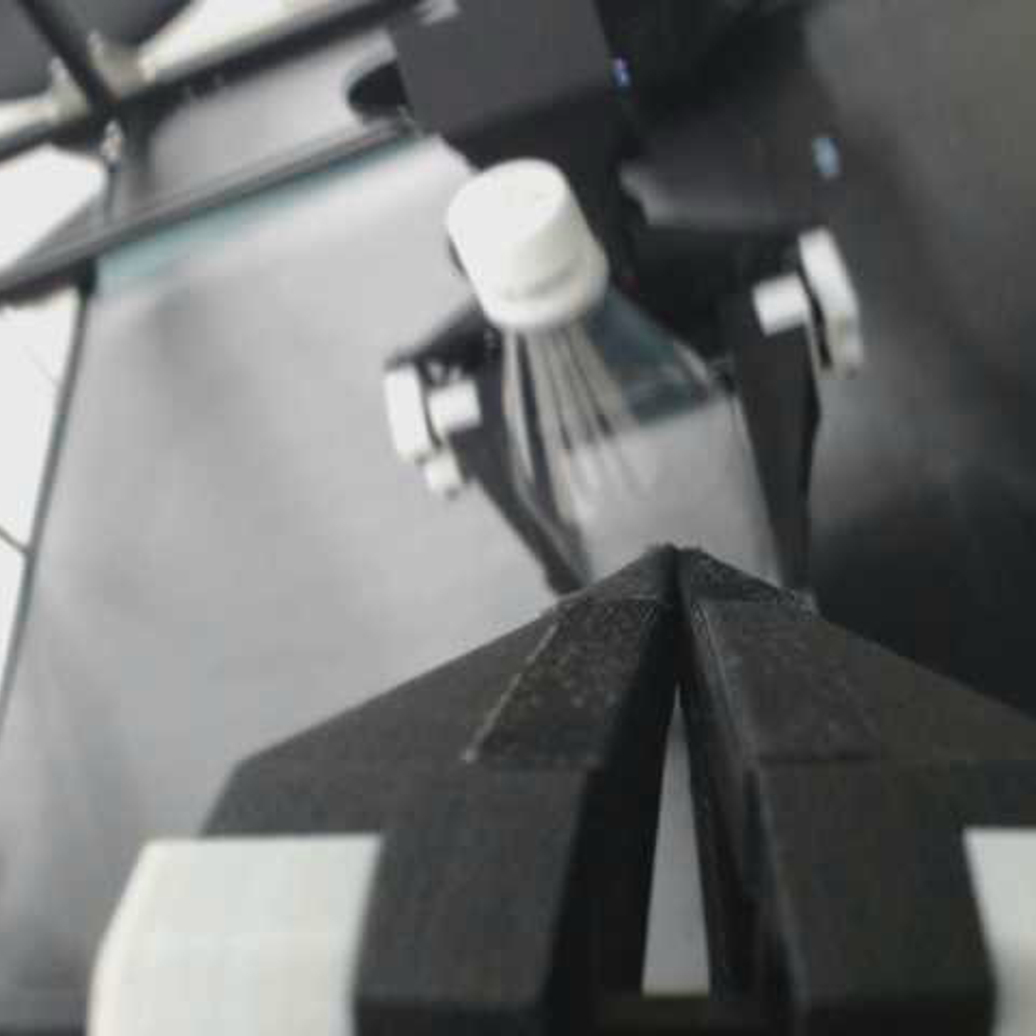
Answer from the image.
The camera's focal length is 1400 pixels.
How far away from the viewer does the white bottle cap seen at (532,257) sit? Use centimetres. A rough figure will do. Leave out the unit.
33
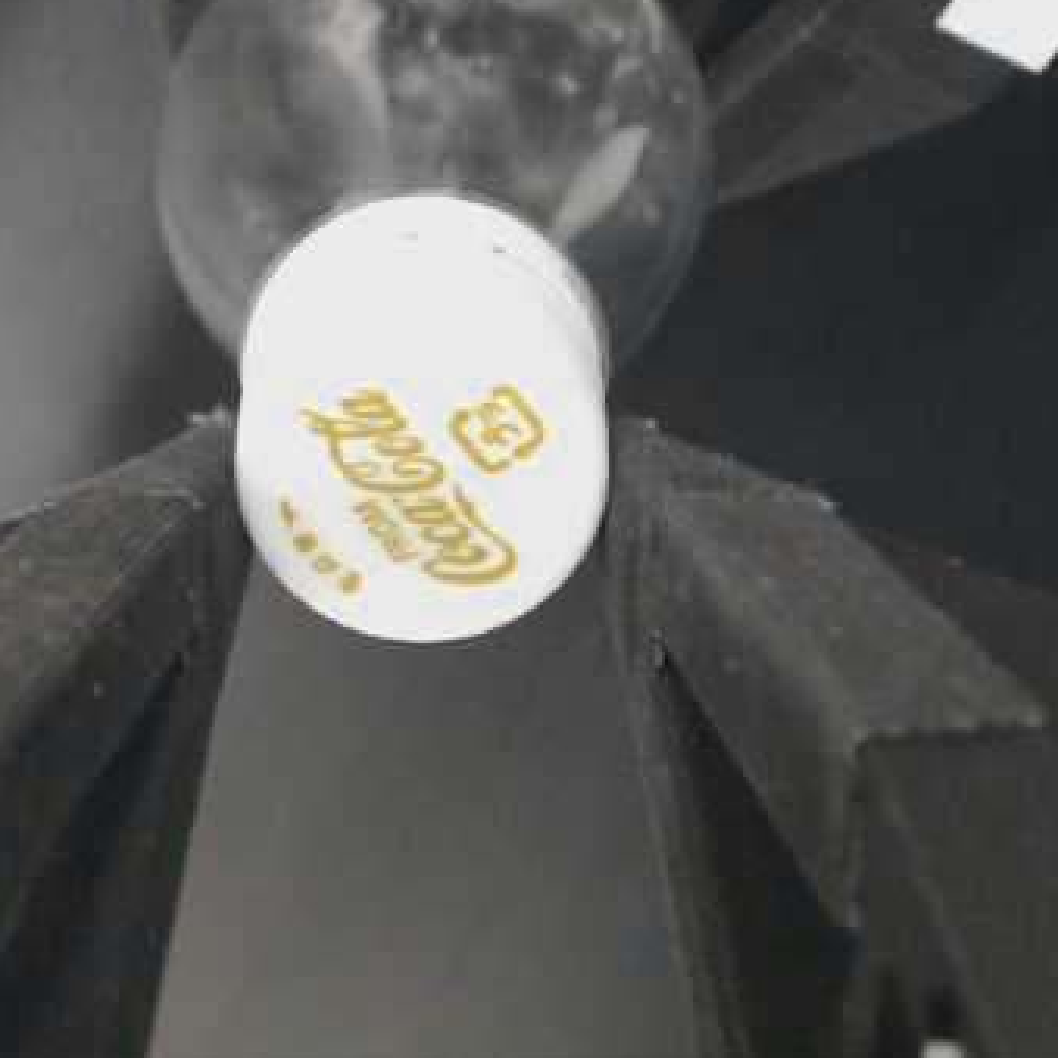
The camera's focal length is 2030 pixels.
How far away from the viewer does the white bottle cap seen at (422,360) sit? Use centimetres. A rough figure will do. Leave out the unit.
15
